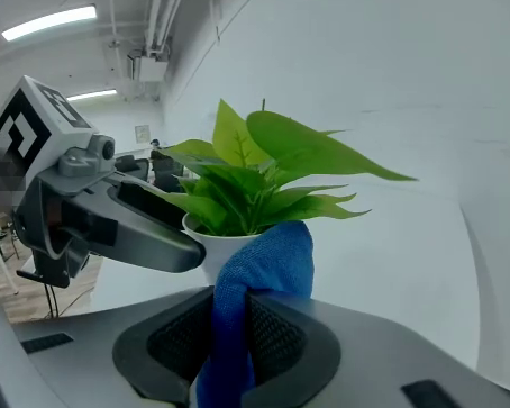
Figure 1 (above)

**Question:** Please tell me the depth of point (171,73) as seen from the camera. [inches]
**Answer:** 122.5 in

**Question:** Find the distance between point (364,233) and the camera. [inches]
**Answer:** 29.6 in

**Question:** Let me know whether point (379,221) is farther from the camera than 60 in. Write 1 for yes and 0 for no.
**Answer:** 0

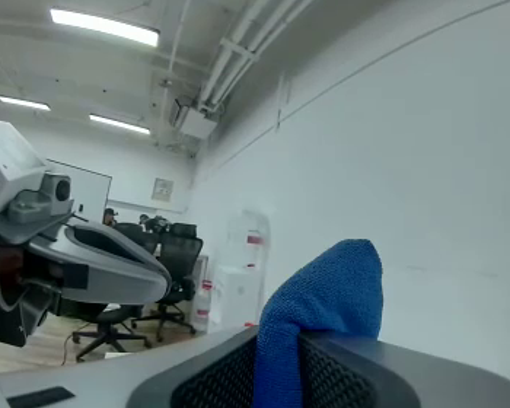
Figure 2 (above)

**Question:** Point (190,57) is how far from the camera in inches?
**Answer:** 124.9 in

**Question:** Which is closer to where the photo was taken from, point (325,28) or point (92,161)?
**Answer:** Point (325,28)

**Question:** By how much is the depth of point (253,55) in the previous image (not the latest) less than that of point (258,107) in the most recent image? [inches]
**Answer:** 61.8 in

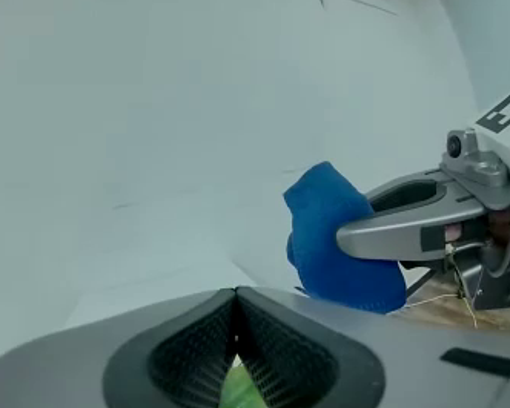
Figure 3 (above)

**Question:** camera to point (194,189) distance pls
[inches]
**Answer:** 36.3 in

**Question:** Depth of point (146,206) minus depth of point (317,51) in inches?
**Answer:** -10.9 in

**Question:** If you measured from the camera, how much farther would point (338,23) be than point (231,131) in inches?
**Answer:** 8.9 in

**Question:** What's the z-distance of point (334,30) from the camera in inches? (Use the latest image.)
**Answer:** 46.3 in

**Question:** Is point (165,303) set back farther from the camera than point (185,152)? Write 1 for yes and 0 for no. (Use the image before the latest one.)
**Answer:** 0

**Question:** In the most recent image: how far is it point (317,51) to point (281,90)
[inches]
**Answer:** 14.8 in

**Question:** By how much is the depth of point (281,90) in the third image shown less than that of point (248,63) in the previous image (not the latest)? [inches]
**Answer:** 41.5 in

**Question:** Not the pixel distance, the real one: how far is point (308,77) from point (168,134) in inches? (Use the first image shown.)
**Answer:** 185.3 in

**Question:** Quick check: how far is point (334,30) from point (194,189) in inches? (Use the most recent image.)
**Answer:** 50.4 in

